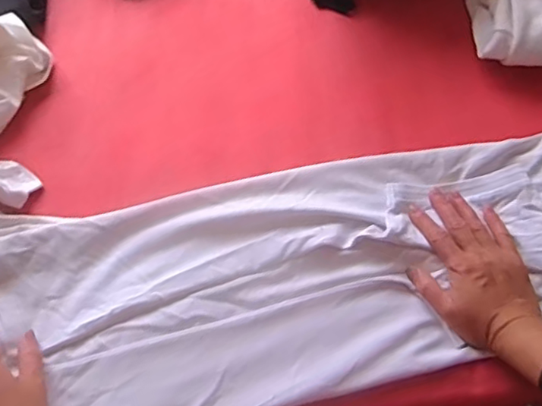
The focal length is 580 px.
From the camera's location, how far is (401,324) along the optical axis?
57.7 cm

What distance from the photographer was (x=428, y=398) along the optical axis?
59.6 centimetres

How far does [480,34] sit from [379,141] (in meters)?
0.181

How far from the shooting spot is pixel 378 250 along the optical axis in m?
0.607

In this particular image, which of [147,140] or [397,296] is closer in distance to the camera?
[397,296]

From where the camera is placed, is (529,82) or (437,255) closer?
(437,255)

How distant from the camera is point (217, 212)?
63.7cm

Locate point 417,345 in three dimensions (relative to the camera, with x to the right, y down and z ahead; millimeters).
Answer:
(142, 138, 570)

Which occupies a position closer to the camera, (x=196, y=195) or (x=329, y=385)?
(x=329, y=385)

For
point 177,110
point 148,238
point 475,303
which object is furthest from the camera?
point 177,110

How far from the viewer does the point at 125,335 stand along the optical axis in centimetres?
59.6

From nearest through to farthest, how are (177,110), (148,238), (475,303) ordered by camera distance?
(475,303), (148,238), (177,110)

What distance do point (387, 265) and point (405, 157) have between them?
127 mm

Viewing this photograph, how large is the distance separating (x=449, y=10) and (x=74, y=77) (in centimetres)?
48.1

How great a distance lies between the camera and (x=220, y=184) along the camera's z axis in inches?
25.53

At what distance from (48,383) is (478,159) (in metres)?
0.506

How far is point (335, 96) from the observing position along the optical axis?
2.282 feet

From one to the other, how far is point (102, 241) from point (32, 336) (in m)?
0.115

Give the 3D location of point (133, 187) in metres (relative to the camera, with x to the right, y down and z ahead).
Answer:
(-0.155, -0.018, 0.656)

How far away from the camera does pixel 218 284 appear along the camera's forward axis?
0.607m

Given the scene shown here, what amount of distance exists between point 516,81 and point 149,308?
48.9 cm

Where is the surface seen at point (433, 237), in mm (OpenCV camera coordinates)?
(170, 36, 608)

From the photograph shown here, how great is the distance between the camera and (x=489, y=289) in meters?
0.572
